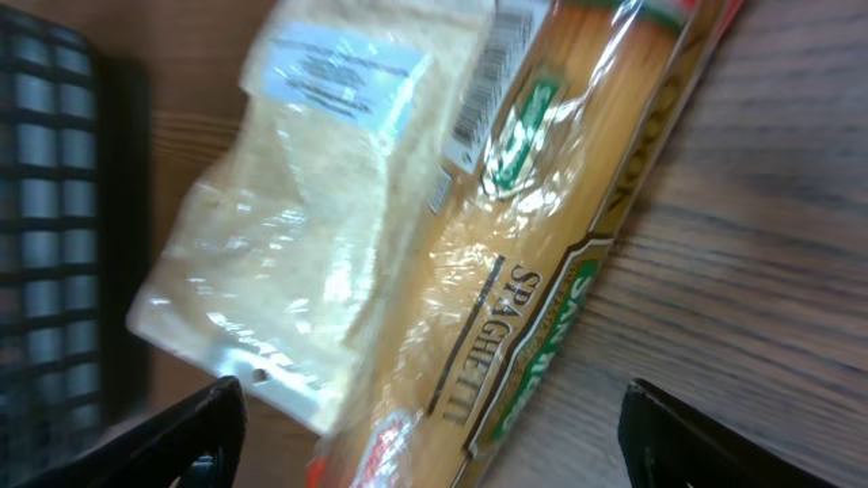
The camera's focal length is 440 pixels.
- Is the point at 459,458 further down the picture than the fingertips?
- Yes.
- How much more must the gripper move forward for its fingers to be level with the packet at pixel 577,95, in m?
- 0.033 metres in the pointing direction.
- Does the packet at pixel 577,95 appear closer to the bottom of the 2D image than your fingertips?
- No.
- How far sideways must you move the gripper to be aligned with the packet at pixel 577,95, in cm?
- Looks like 3.3 centimetres to the right.
